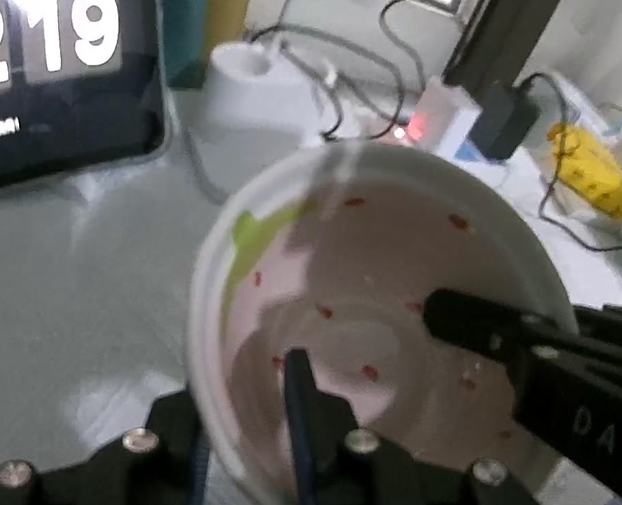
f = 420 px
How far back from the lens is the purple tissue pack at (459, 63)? I don't see any purple tissue pack in this image.
Locate a white bowl and estimate the distance from the camera (inches). (373, 268), 6.2 in
Which sits closer to the camera, point (546, 332) or point (367, 393), in this frame? point (546, 332)
Camera distance of point (383, 333)? 6.3 in
